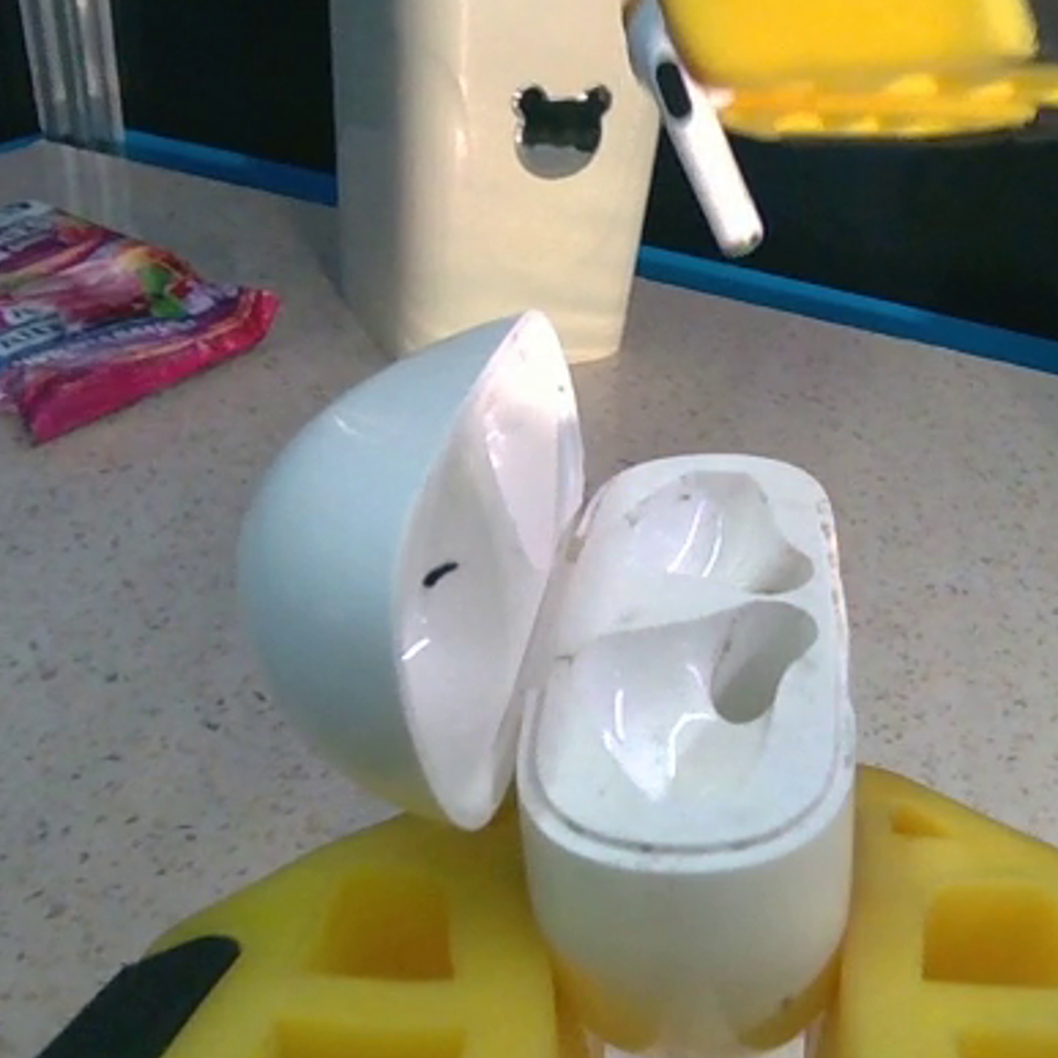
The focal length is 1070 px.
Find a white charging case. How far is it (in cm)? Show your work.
Pixel: (474, 627)
Edges: (351, 393), (847, 903)
Span in pixels = sqrt((847 - 351)^2 + (903 - 393)^2) = 711 px
Actual span ≈ 4.4 cm
Depth = focal length * actual span / span in pixels = 1070 * 4.4 / 711 = 6.6 cm
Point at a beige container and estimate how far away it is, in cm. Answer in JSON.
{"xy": [498, 127], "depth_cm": 43.5}
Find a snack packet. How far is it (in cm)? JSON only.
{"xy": [28, 310], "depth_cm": 42.1}
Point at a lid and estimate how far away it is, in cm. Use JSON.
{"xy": [405, 529], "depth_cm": 6.0}
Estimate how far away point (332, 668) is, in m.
0.058
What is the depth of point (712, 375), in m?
0.539
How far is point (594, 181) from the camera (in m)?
0.473
